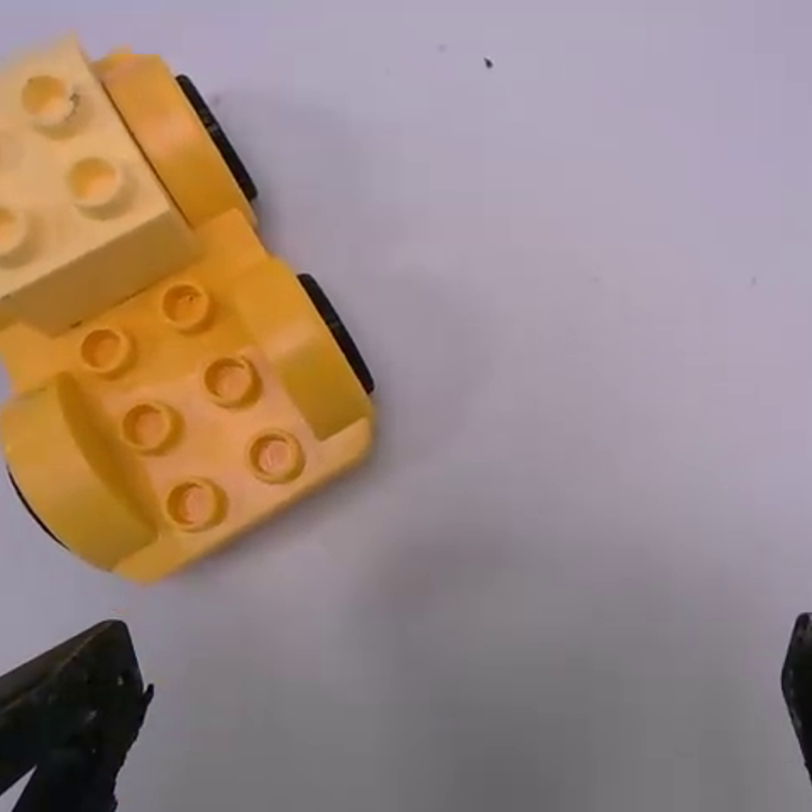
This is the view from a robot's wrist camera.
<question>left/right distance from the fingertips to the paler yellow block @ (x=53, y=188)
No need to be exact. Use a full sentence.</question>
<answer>The left/right displacement of the paler yellow block @ (x=53, y=188) relative to the tool tip is 66 mm left.</answer>
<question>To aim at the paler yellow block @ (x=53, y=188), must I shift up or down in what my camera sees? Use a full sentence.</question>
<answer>Pointing the TCP at the paler yellow block @ (x=53, y=188) means moving it in the image up.</answer>
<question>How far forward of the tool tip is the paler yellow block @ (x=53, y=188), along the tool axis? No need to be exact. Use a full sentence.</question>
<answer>In the gripper's forward direction, the gap from the tips to the paler yellow block @ (x=53, y=188) measures 40 mm.</answer>
